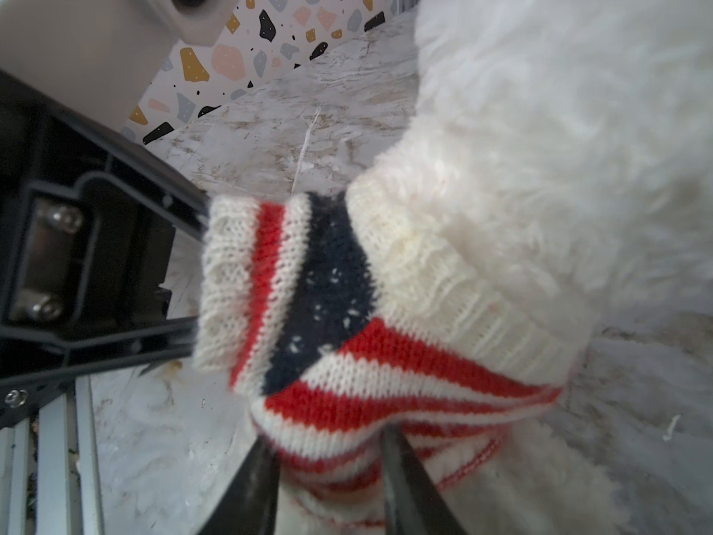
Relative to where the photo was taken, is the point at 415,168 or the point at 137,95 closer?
the point at 415,168

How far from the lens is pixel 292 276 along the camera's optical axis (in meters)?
0.07

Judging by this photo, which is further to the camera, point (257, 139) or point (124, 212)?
point (257, 139)

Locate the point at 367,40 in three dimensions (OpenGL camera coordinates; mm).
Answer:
(19, 395, -558)

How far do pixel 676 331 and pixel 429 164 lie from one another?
23.9cm

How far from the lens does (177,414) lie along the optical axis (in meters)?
0.21

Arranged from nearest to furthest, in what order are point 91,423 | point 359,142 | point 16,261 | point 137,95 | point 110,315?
point 16,261
point 110,315
point 137,95
point 91,423
point 359,142

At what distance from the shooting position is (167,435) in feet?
0.67

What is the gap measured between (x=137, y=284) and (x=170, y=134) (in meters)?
0.49

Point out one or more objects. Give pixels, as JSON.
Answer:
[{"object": "sweater", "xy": [326, 324]}]

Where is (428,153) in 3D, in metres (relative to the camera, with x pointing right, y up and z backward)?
(0.018, 0.028, -0.079)

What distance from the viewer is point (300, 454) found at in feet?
0.24

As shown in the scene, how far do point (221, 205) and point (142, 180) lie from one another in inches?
0.99

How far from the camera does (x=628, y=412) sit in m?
0.19

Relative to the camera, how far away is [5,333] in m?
0.06

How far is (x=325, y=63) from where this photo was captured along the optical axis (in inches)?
20.81

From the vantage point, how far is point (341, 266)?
0.07m
